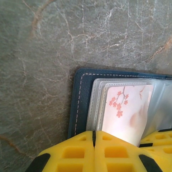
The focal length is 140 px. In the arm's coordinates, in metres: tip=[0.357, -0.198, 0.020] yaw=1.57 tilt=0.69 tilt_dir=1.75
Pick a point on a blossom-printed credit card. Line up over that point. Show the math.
Blossom-printed credit card: pixel (126, 108)
Spot straight below the gripper: (86, 131)
Error right in the image ≈ 0.030 m
Error up in the image ≈ 0.013 m
Image right, in the arm's axes = (cos(yaw), sin(yaw)) = (cos(1.57), sin(1.57)) = (0.001, 1.000)
Image up, in the arm's axes = (-sin(yaw), cos(yaw)) = (-1.000, 0.001)
Move = error right × image right + error up × image up = 0.030 × (0.001, 1.000) + 0.013 × (-1.000, 0.001) = (-0.013, 0.030) m
Goal = tip + move = (0.357, -0.198) + (-0.013, 0.030) = (0.344, -0.168) m
Distance to move = √((-0.013)² + 0.030²) = 0.033 m
Lined up before moving (within 0.02 m)? 0.033 ≥ 0.02, so no
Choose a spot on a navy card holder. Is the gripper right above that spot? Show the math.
Navy card holder: pixel (80, 104)
Spot straight below the gripper: (86, 131)
Error right in the image ≈ -0.006 m
Error up in the image ≈ 0.026 m
Image right, in the arm's axes = (cos(yaw), sin(yaw)) = (cos(1.57), sin(1.57)) = (0.001, 1.000)
Image up, in the arm's axes = (-sin(yaw), cos(yaw)) = (-1.000, 0.001)
Move = error right × image right + error up × image up = -0.006 × (0.001, 1.000) + 0.026 × (-1.000, 0.001) = (-0.026, -0.006) m
Goal = tip + move = (0.357, -0.198) + (-0.026, -0.006) = (0.331, -0.204) m
Distance to move = √((-0.026)² + (-0.006)²) = 0.027 m
Lined up (within 0.02 m)? 0.027 ≥ 0.02, so no
